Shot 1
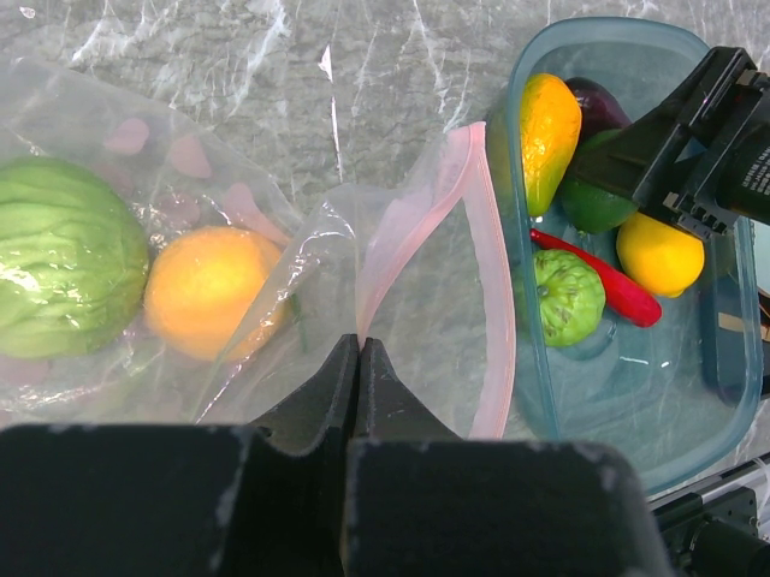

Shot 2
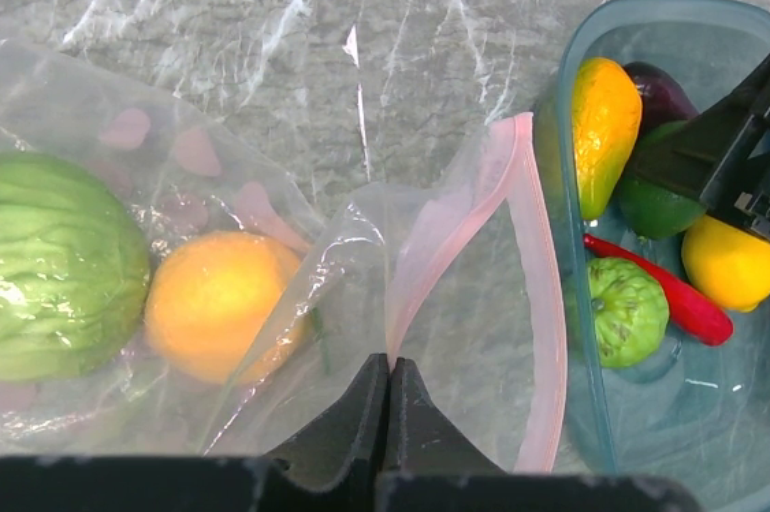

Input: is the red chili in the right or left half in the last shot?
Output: right
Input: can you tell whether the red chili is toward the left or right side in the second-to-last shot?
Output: right
